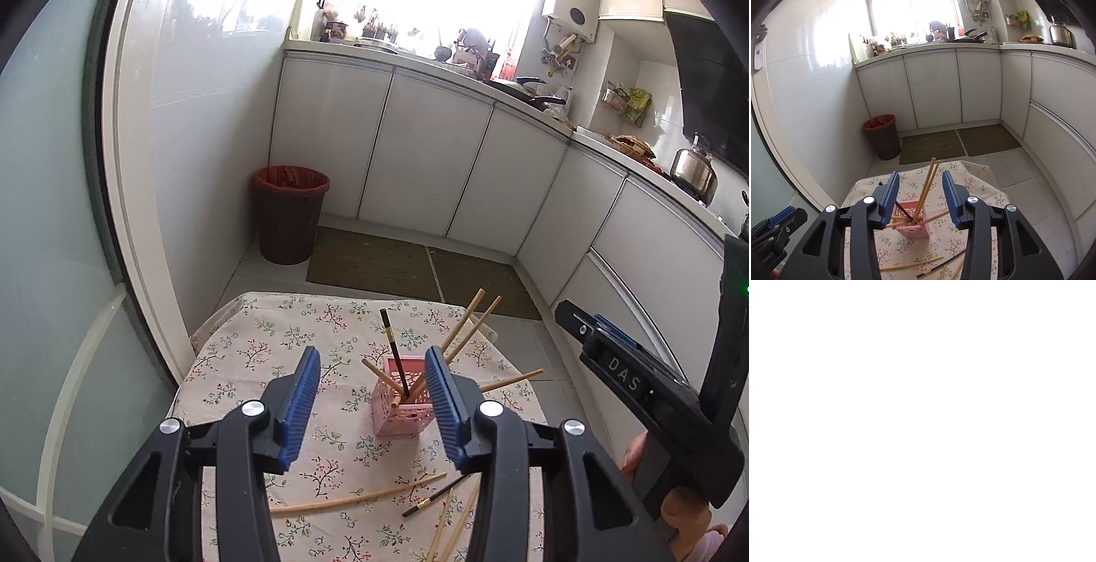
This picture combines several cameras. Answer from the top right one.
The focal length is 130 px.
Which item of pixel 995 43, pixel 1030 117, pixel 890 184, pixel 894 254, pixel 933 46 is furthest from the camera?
pixel 995 43

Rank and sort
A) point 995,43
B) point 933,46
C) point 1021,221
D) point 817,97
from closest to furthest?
1. point 1021,221
2. point 817,97
3. point 933,46
4. point 995,43

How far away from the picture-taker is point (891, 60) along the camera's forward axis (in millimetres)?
854

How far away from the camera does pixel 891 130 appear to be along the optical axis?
0.927 meters

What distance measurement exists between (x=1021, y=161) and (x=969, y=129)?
1.902 ft

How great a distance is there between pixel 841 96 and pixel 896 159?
621mm

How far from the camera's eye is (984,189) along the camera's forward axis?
38.3cm

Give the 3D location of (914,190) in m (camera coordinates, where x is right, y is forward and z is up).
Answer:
(-0.023, 0.438, -0.165)

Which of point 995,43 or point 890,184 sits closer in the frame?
point 890,184

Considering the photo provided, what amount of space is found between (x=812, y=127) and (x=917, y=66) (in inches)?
31.98

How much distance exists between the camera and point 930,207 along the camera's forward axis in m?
0.381

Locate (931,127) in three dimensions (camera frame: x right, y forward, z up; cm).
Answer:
(9.3, 119.5, 13.9)

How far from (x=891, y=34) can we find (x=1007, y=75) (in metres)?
1.325

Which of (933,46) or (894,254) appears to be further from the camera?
(933,46)

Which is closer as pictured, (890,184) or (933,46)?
(890,184)

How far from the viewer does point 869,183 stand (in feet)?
1.620

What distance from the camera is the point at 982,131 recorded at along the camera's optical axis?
1.128 metres

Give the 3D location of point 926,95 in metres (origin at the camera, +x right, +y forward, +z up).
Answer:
(0.043, 1.020, 0.375)

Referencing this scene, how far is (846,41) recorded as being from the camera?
681mm

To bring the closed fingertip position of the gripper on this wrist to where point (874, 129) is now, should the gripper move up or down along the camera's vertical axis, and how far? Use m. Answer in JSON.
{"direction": "up", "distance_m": 0.122}

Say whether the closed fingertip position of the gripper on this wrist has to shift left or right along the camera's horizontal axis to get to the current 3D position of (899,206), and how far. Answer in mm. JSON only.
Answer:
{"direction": "left", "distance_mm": 55}

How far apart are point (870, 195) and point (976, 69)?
109.0 cm

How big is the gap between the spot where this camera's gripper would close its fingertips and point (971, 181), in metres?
0.347

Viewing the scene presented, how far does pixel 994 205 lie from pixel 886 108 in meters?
1.034

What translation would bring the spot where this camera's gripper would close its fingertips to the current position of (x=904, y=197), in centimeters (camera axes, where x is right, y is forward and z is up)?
(-5.7, 29.3, -14.9)

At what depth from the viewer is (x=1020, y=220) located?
0.162 feet

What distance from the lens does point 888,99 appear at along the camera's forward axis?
3.407 feet
